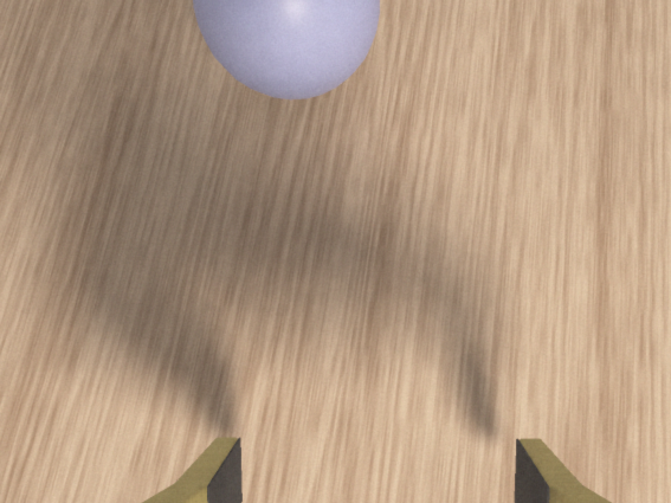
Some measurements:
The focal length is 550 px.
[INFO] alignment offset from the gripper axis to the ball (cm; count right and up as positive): (-2.9, +13.3)
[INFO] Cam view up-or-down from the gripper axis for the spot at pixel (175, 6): up
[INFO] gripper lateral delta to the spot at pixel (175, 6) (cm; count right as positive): -8.9
